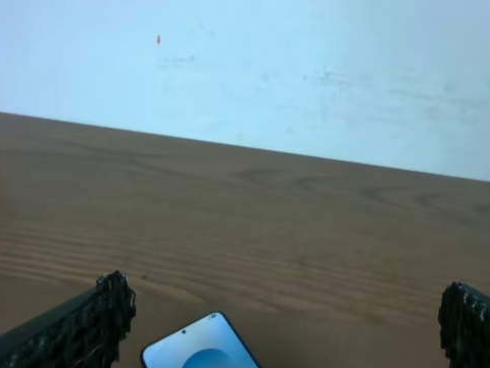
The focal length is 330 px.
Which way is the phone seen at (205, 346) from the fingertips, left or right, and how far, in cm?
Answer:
6.6 centimeters left
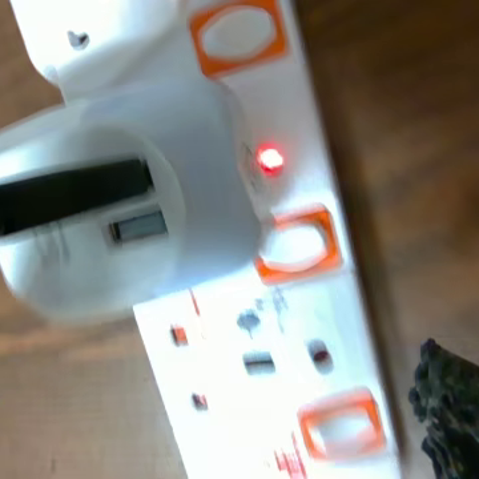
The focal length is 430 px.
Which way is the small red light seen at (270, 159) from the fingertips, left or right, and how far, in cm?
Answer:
2.2 centimeters right
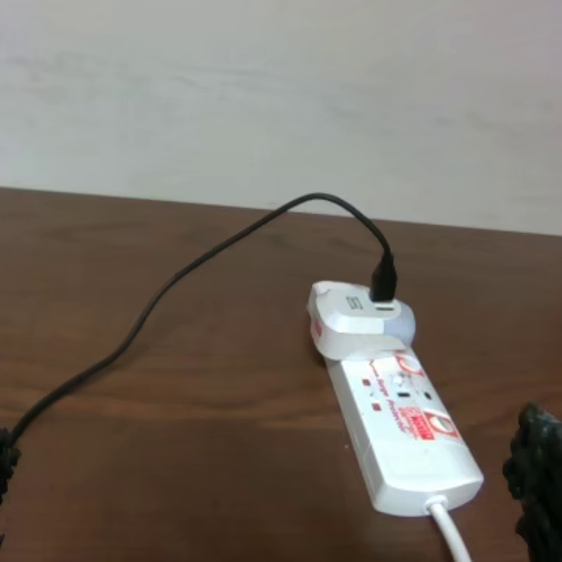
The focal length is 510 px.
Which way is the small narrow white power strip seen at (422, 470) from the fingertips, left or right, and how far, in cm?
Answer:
9.5 centimeters right
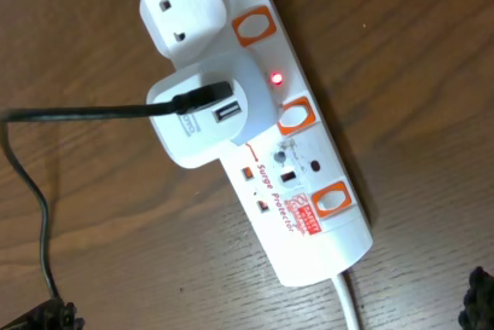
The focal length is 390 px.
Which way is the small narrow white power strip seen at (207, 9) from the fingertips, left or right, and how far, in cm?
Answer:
2.6 centimeters left
